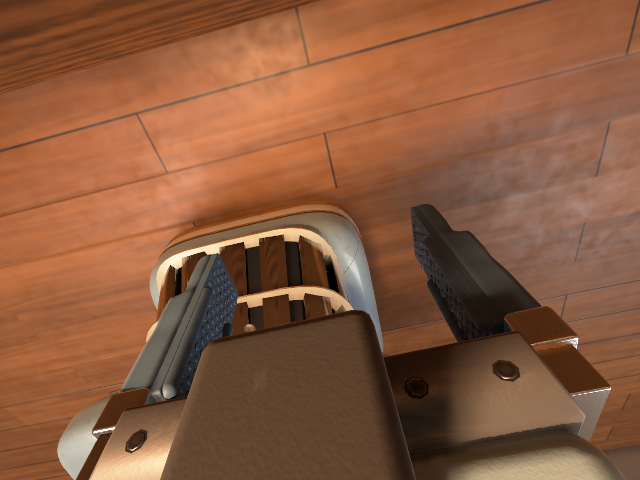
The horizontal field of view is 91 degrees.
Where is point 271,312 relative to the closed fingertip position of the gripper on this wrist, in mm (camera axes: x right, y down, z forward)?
(-74, 105, 322)

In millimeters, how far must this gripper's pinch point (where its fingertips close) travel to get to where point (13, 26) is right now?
227

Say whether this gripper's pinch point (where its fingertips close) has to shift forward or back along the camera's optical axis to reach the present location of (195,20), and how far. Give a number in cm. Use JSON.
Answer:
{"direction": "forward", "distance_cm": 17.8}

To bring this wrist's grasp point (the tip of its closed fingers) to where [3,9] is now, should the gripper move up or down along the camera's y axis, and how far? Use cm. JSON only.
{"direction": "up", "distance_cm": 12.1}

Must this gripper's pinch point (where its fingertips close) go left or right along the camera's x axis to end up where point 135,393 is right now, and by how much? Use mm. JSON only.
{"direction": "left", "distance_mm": 52}

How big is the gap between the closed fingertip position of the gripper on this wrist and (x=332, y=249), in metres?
0.406

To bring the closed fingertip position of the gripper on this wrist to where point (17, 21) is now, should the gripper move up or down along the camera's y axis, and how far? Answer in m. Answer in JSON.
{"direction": "up", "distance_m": 0.132}

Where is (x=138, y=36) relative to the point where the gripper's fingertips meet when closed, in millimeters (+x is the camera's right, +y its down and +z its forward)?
(-194, -225, 177)

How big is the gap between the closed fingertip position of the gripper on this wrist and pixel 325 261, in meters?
0.415

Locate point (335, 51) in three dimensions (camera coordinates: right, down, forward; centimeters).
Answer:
(2.7, -32.9, 54.5)

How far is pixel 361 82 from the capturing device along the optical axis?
22.55 inches

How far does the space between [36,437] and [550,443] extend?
1.674 metres

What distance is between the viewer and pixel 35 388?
991mm

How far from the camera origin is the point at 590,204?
0.732 meters

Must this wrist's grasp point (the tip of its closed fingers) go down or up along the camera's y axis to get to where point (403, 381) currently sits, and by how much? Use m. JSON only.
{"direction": "down", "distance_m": 0.023}

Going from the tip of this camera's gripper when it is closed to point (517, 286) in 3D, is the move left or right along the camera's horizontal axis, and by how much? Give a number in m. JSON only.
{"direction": "right", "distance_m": 0.058}

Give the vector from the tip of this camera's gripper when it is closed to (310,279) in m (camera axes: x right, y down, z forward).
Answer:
(-0.015, 0.057, 0.347)

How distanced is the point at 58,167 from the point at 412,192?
0.736m

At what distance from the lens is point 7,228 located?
0.694 m

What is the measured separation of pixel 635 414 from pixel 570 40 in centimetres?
151.0
